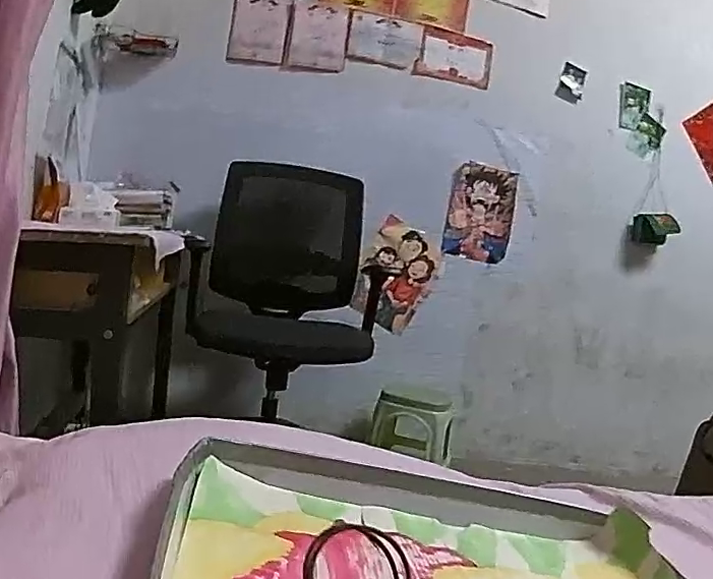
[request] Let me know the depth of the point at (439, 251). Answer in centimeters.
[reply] It's roughly 228.2 cm from the lens.
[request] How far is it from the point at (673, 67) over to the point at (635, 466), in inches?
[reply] Close to 71.0 in.
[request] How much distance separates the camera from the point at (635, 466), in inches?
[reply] Looks like 98.8 in.
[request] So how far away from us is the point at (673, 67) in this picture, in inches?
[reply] The depth is 94.9 in.
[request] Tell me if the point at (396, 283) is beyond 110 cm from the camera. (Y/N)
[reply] Y.
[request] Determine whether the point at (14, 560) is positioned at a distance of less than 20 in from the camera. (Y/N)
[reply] Y.
